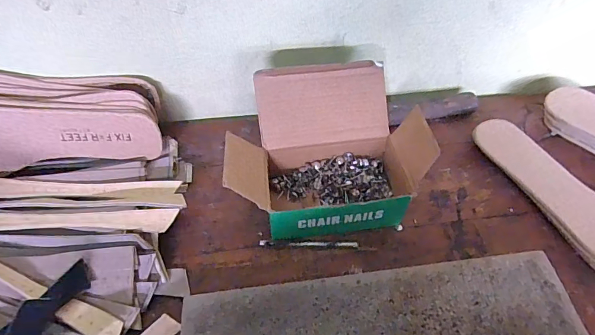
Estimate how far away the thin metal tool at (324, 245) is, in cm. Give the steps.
Edges: (258, 244), (373, 248)
Real span parallel to the image plane ≈ 10.1 cm
Apparent span = √((373 - 258)² + (248 - 244)²) = 115 px
Focal length ≈ 400 px
Depth = focal length · real span / apparent span = 400 · 10.1 / 115 = 35.1 cm
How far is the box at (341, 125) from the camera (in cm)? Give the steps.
Edges: (223, 150), (439, 150)
Real span parallel to the image plane ≈ 19.2 cm
Apparent span = 439 - 223 = 216 px
Depth = focal length · real span / apparent span = 400 · 19.2 / 216 = 35.6 cm
